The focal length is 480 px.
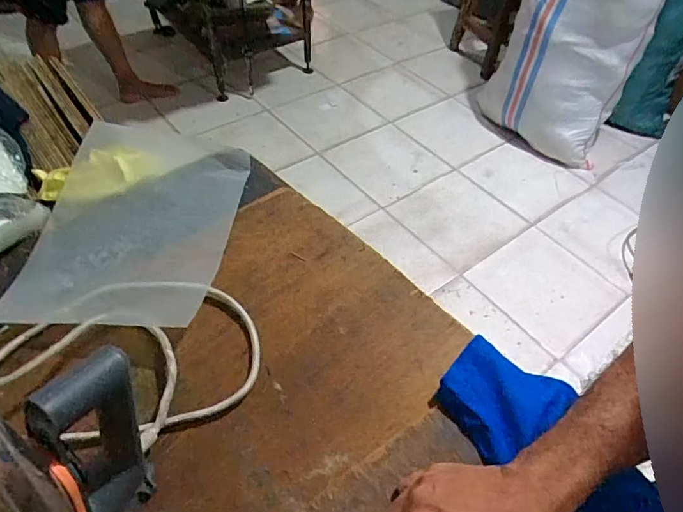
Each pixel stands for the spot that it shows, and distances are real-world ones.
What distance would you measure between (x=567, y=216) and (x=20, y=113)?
5.714 feet

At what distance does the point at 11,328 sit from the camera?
0.476m

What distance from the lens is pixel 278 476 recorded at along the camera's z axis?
1.341ft

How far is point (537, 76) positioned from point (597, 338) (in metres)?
1.087

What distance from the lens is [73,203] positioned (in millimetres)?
579

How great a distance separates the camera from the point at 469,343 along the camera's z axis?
48.6cm

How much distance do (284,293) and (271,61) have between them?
6.832 feet

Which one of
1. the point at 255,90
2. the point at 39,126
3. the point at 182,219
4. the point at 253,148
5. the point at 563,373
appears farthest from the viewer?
the point at 255,90

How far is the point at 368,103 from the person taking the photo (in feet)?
7.803

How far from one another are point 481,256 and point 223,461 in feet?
4.654

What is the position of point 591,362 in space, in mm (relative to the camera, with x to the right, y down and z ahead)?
(746, 318, 1392)

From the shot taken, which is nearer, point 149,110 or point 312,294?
point 312,294

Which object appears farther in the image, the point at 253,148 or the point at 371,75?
the point at 371,75

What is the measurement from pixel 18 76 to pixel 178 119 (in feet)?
4.785

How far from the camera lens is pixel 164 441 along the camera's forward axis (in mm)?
424

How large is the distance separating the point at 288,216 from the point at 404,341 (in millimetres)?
214

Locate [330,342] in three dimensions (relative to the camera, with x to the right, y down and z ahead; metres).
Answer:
(-0.011, 0.088, 0.488)

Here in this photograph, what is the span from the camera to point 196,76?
2316 mm

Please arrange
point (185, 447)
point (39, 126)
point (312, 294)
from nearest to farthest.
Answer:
point (185, 447)
point (312, 294)
point (39, 126)

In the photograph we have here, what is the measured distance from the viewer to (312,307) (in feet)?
1.680

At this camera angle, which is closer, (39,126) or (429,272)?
(39,126)

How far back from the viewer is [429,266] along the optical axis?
1640 millimetres

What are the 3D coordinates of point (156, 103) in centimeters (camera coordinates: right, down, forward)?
(-88.3, -73.2, 232.3)
